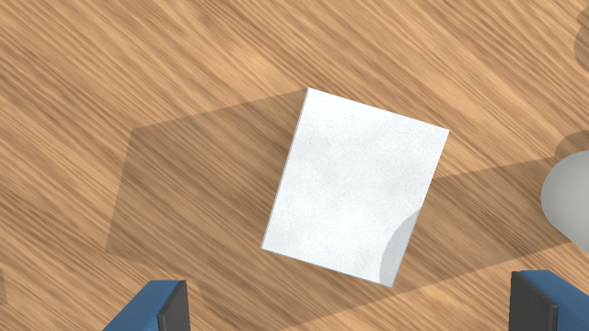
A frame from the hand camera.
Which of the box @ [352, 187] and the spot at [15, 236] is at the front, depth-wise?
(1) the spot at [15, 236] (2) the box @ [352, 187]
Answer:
(2) the box @ [352, 187]
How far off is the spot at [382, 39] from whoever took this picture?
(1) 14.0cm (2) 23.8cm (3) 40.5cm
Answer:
(2) 23.8cm
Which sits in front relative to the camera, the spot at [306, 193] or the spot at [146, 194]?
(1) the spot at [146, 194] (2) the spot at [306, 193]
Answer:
(2) the spot at [306, 193]
